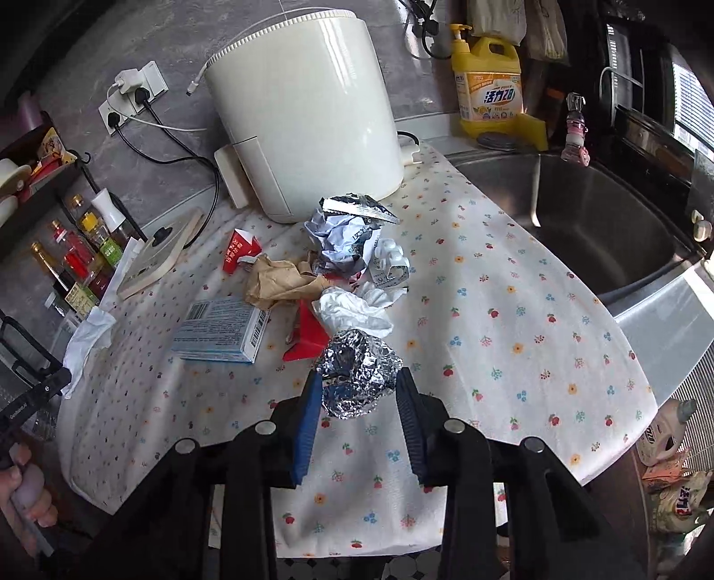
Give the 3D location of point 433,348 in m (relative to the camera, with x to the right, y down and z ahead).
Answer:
(0.052, 0.029, 0.179)

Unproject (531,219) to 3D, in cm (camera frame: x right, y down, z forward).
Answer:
(35.5, -17.6, 45.6)

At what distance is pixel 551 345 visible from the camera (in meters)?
0.152

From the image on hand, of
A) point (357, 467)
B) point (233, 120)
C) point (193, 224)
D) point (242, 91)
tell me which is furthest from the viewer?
point (193, 224)

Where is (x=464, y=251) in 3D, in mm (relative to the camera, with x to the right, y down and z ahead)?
(90, -45, 216)

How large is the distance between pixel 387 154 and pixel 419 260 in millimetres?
152

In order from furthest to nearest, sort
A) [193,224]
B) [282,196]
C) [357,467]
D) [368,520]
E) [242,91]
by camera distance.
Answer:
[193,224]
[282,196]
[242,91]
[357,467]
[368,520]

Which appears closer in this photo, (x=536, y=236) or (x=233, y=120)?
(x=233, y=120)

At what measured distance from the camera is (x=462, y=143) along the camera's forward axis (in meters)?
0.421

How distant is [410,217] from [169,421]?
1.067 ft

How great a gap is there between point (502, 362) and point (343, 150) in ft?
0.840

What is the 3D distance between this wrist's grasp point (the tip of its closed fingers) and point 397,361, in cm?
2.1

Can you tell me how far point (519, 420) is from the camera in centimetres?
13.4

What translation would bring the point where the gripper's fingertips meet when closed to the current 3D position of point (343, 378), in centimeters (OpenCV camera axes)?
(-0.8, -0.1, 0.2)

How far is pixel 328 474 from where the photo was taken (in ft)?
0.485

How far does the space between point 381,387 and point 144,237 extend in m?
0.690

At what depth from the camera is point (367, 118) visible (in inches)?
9.72

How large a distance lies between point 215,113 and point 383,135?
14.36 inches

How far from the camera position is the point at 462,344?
17.1 cm

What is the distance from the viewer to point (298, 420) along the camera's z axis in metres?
0.077

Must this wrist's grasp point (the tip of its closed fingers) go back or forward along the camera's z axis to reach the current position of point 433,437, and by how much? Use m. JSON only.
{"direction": "back", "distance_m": 0.058}

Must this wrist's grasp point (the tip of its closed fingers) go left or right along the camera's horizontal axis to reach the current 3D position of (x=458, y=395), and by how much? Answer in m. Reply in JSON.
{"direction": "right", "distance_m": 0.060}

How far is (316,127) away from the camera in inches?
9.46

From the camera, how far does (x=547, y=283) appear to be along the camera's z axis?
183 millimetres

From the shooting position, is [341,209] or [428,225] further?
[428,225]

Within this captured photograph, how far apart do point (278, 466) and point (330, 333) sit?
0.131 metres

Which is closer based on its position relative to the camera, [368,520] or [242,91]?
[368,520]
